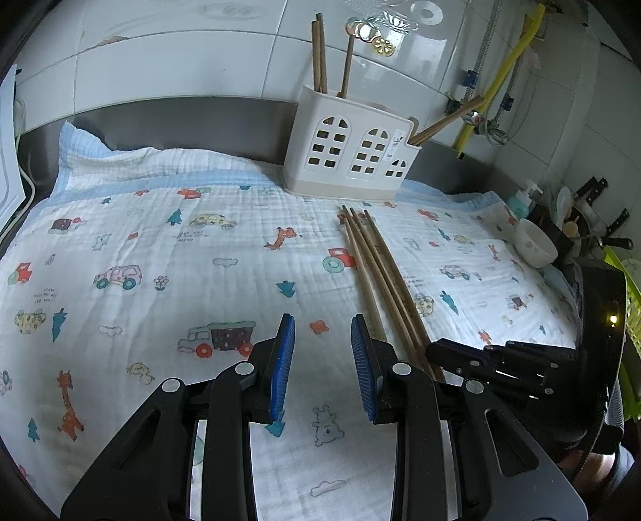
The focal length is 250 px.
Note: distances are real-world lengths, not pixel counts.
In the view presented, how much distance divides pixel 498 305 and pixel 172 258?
385mm

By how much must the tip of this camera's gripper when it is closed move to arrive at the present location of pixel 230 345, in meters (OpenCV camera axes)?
(-0.063, 0.024, 0.024)

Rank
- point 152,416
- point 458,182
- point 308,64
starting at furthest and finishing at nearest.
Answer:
point 458,182 > point 308,64 > point 152,416

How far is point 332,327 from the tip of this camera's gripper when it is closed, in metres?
0.061

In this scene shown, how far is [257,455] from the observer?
0.105 metres

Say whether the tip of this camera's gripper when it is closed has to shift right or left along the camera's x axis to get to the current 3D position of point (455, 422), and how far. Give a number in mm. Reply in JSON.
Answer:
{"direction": "right", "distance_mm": 43}

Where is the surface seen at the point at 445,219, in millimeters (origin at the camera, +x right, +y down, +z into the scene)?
(228, -73, 416)

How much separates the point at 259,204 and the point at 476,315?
29.0 centimetres

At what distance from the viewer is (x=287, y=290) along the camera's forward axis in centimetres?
20.4

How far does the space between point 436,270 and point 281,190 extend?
23.0 centimetres

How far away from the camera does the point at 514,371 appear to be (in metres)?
0.135

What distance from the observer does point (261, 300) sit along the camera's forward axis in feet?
0.621

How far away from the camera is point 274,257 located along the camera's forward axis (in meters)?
0.227

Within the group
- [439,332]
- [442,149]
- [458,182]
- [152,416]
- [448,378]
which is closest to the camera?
[152,416]

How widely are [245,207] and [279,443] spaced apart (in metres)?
0.245

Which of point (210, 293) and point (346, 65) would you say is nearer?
point (210, 293)

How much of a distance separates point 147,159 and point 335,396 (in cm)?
36.2

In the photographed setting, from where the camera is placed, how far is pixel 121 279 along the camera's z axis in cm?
15.9

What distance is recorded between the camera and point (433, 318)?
0.221 m

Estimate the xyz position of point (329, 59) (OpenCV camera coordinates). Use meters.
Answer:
(0.011, -0.313, 0.294)

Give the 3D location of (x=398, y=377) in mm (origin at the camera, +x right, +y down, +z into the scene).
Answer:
(25, 39, 73)

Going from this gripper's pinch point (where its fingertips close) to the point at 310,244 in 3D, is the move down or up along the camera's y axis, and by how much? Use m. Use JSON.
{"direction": "up", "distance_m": 0.050}

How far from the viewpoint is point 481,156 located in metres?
0.533

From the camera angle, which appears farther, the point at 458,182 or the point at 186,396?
the point at 458,182

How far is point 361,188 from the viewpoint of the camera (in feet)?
1.157

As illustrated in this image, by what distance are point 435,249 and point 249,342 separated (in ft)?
0.897

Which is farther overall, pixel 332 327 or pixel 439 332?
pixel 439 332
